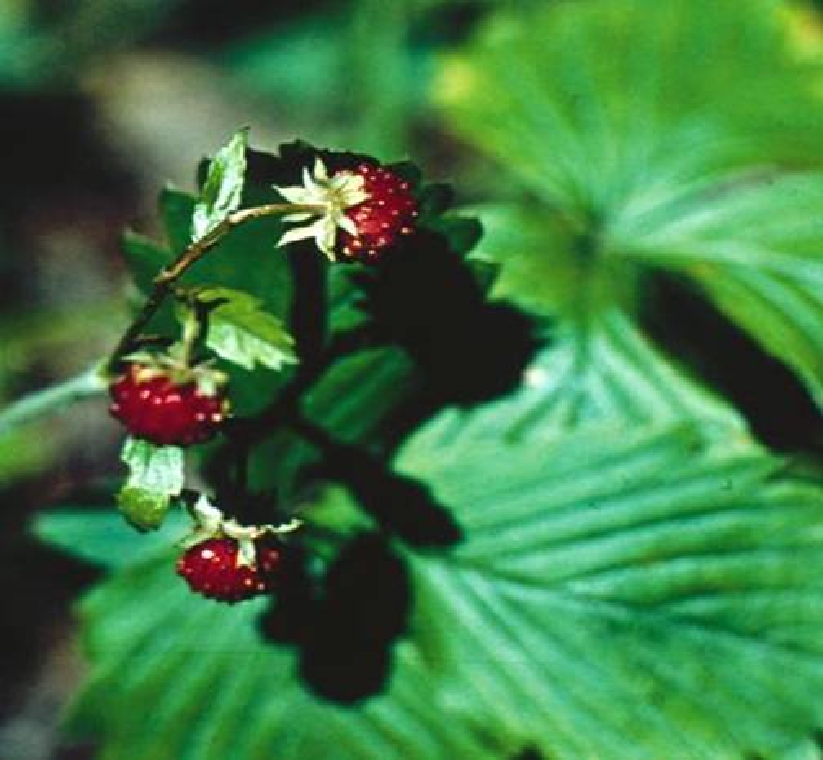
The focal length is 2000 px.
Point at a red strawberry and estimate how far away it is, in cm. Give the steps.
Location: (167, 406)
Opposite edges: (110, 392), (222, 419)
Size in pixels = sqrt((222 - 110)^2 + (419 - 392)^2) = 115 px
Physical size: about 1.1 cm
Depth = focal length * physical size / size in pixels = 2000 * 1.1 / 115 = 19.1 cm
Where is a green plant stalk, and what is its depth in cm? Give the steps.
Location: (190, 260)
Opposite edges: (106, 362), (298, 204)
Size in pixels = sqrt((298 - 106)^2 + (362 - 204)^2) = 249 px
Physical size: about 2.4 cm
Depth = focal length * physical size / size in pixels = 2000 * 2.4 / 249 = 19.3 cm
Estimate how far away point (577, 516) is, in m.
0.257
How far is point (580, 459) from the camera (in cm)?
25.7
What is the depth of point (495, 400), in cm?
26.3
